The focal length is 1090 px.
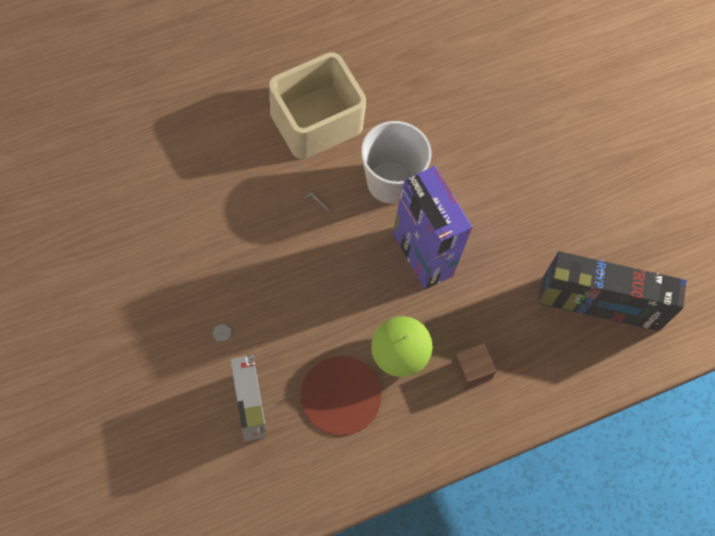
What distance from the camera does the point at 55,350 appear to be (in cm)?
138.3

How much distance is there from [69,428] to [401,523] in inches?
32.05

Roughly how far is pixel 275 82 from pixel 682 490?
3.713 feet

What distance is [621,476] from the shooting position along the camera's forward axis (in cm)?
203.8

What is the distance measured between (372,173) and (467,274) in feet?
0.621

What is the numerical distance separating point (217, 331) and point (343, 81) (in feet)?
1.263

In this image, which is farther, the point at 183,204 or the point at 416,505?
the point at 416,505

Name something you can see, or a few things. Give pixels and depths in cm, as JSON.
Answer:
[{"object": "bin", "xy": [316, 102], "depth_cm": 153.3}, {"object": "block", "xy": [474, 366], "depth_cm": 136.7}, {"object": "box", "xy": [430, 227], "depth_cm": 130.4}]

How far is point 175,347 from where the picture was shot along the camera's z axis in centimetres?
139.4

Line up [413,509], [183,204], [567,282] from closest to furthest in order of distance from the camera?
[567,282]
[183,204]
[413,509]

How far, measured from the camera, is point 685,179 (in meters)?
1.526

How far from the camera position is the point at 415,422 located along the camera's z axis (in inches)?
54.20

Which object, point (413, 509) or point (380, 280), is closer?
point (380, 280)

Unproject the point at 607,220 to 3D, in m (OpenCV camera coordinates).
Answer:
(0.341, -0.065, 1.496)

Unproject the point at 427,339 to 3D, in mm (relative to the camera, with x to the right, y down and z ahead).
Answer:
(86, 89, 1356)

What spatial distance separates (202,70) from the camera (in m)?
1.544

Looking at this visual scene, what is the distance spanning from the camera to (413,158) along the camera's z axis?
147.3cm

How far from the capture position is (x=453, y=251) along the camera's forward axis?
1350 mm
